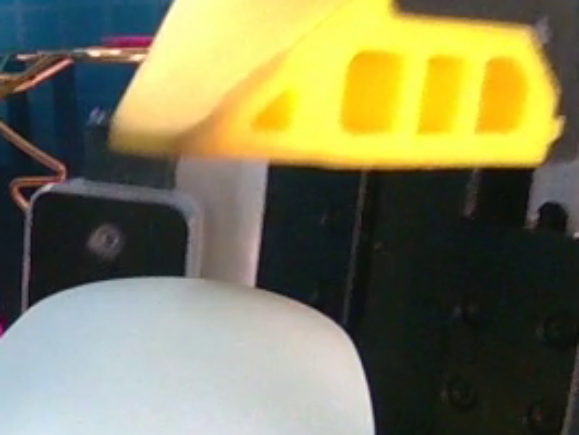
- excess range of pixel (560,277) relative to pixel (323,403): 73 mm
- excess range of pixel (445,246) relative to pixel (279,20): 58 mm
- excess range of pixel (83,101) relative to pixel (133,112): 546 mm
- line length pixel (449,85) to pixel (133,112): 43 mm
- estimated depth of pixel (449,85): 120 mm
